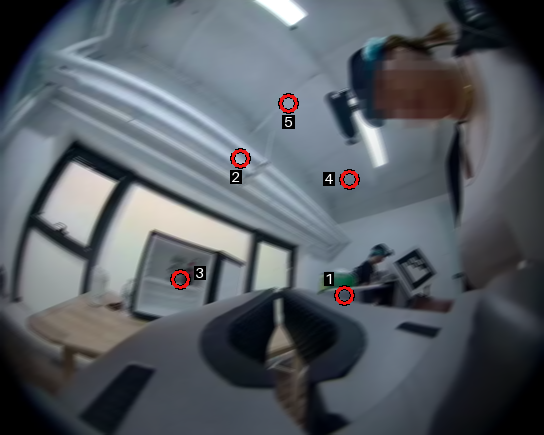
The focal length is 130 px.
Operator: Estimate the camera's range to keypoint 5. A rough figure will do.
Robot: 5 ft
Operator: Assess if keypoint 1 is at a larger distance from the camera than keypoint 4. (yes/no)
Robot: no
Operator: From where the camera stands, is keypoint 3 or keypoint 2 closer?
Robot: keypoint 3
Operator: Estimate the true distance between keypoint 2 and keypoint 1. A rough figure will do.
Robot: 4 ft
